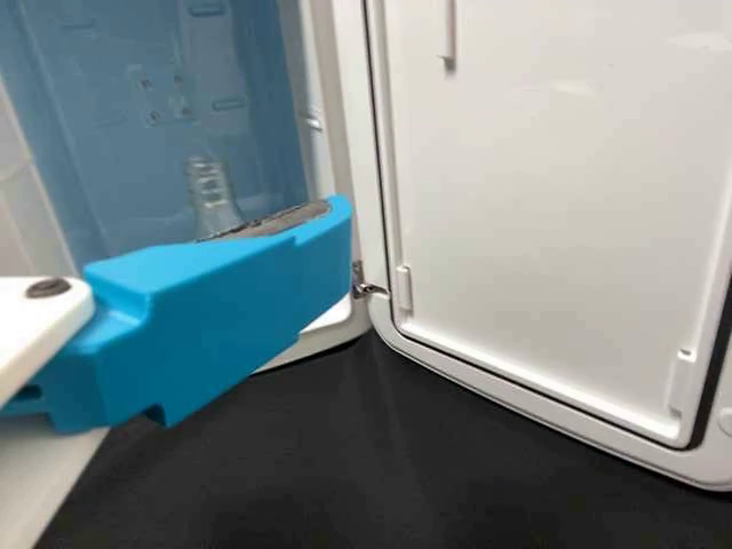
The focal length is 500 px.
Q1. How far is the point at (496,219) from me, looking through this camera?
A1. It's roughly 29.4 cm from the lens.

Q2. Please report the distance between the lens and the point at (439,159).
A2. About 30.7 cm from the camera.

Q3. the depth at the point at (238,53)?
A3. It's about 49.3 cm away.

